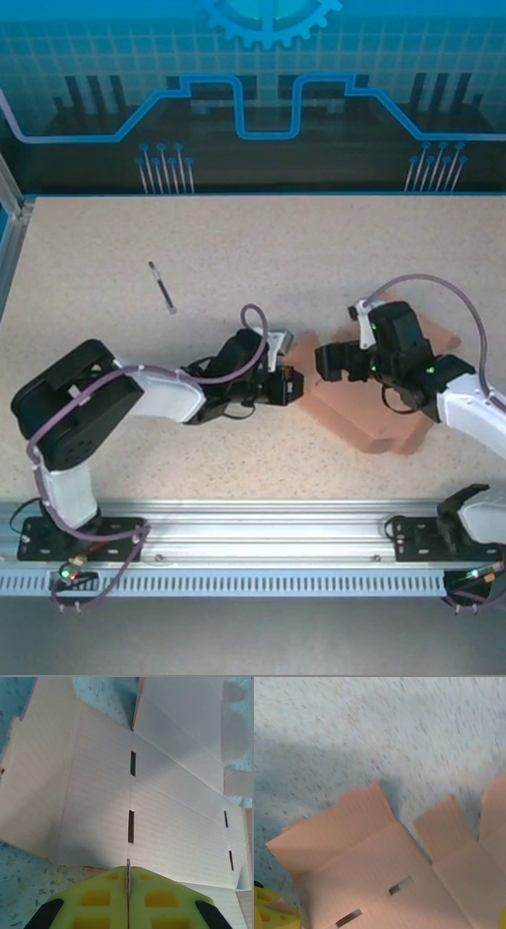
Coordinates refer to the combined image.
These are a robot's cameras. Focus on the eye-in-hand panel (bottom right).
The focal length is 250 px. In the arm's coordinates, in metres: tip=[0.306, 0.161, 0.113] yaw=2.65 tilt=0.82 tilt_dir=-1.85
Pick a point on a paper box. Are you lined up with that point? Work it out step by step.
Paper box: at (426, 886)
Going straight down, the gripper lands at: (408, 915)
Error right in the image ≈ 0.014 m
Error up in the image ≈ 0.021 m
Image right, in the arm's axes = (cos(yaw), sin(yaw)) = (cos(2.65), sin(2.65)) = (-0.882, 0.472)
Image up, in the arm's axes = (-sin(yaw), cos(yaw)) = (-0.472, -0.882)
Move = error right × image right + error up × image up = 0.014 × (-0.882, 0.472) + 0.021 × (-0.472, -0.882) = (-0.022, -0.012) m
Target = tip + move = (0.306, 0.161) + (-0.022, -0.012) = (0.284, 0.149) m
Distance to move = √((-0.022)² + (-0.012)²) = 0.025 m
Lined up (within 0.02 m)? 0.025 ≥ 0.02, so no
